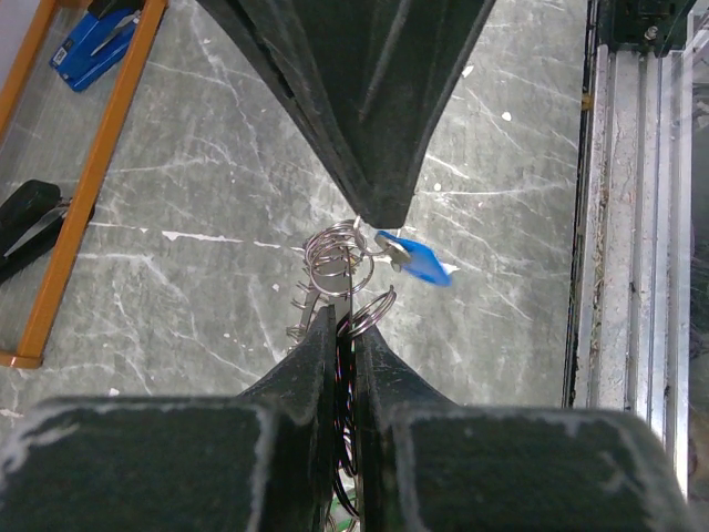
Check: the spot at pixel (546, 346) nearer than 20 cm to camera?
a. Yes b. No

b

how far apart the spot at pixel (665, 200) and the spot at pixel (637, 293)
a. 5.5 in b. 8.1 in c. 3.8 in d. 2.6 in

c

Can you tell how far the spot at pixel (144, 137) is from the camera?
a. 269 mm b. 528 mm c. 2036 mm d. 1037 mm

b

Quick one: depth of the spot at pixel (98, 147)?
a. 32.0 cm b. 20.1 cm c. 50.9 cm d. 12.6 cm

c

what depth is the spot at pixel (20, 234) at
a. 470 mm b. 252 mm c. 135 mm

a

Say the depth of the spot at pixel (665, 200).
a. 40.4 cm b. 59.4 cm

a

